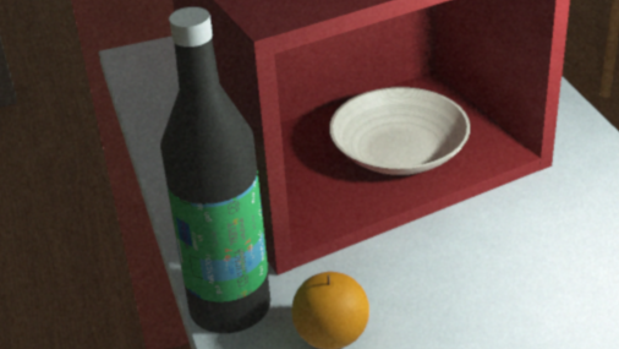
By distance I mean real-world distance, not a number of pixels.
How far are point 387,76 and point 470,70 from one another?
0.330ft

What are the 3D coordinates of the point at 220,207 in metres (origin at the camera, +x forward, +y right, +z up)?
(0.827, -0.072, -0.027)

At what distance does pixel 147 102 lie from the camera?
3.995 ft

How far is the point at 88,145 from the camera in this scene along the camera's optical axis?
2606mm

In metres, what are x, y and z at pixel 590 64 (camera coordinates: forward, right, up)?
(2.778, 0.779, 0.305)

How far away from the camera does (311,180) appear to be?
1.054 meters

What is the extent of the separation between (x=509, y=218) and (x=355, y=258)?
0.539 feet

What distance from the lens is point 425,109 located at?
1.112m

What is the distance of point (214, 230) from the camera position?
0.840 meters

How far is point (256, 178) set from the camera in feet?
2.781

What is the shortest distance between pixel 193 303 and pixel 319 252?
139 mm

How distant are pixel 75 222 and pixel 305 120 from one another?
4.433 ft

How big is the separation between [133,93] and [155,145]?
0.115 metres

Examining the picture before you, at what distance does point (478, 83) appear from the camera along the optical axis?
44.29 inches

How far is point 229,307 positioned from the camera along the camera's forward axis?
896 mm

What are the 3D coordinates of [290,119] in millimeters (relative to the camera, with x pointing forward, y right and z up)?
(1143, -21, 62)

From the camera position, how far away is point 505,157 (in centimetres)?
106.6
